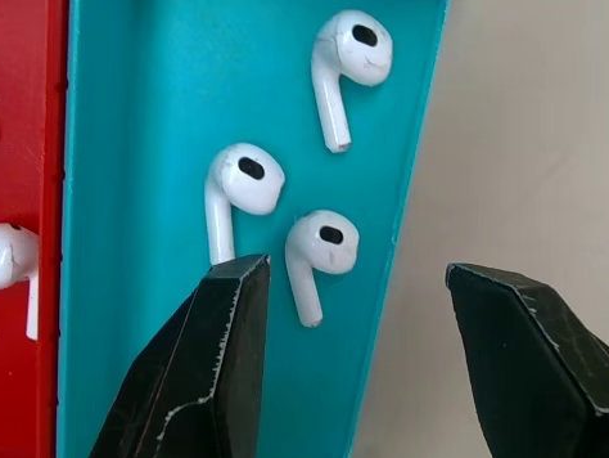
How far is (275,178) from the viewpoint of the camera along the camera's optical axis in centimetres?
12.3

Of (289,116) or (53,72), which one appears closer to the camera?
(53,72)

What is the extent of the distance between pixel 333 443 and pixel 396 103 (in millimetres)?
95

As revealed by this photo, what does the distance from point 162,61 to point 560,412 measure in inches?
4.38

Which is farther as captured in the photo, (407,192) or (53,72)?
(407,192)

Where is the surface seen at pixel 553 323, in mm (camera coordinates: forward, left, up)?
(70, -35, -13)

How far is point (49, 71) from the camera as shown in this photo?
9.7 centimetres

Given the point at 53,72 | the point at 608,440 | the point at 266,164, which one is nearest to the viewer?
the point at 608,440

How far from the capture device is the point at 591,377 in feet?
0.204

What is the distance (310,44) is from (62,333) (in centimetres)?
8.6

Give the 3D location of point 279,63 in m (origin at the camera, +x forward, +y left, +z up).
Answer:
(0.126, 0.006, 0.040)

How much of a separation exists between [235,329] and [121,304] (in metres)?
0.073

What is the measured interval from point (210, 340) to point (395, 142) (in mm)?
79

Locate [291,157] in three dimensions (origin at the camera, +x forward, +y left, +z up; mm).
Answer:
(130, 3, 18)

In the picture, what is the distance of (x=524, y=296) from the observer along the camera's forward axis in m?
0.075

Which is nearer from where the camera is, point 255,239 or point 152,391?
point 152,391

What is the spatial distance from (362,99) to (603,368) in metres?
0.085

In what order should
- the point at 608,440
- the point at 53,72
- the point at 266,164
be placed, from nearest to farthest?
the point at 608,440, the point at 53,72, the point at 266,164

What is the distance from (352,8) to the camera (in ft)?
0.406

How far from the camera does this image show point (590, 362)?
0.210ft

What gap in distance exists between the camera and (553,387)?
2.55 inches

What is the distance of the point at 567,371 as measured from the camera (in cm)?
6.3

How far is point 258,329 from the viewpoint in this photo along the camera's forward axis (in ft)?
0.313
